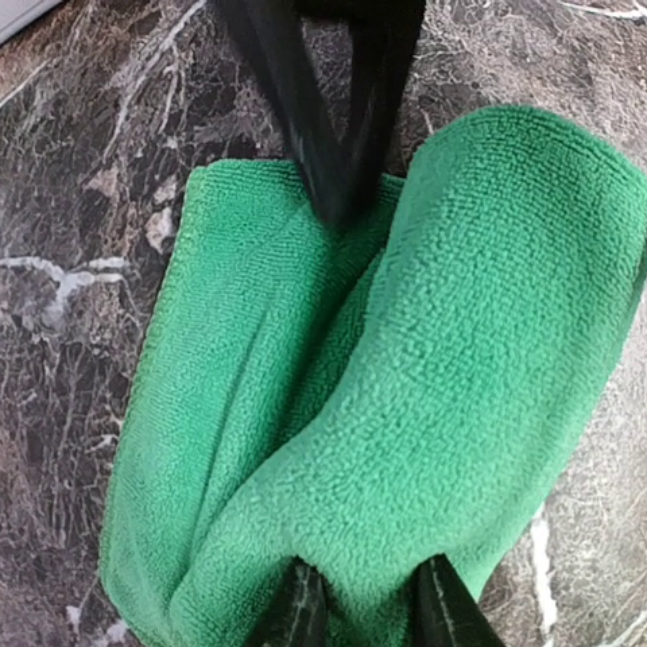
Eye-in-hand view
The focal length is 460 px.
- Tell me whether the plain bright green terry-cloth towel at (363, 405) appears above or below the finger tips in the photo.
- In the photo, the plain bright green terry-cloth towel at (363, 405) is above the finger tips.
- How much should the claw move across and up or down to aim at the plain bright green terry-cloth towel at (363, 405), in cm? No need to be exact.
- Shift it 0 cm to the left and 4 cm up.
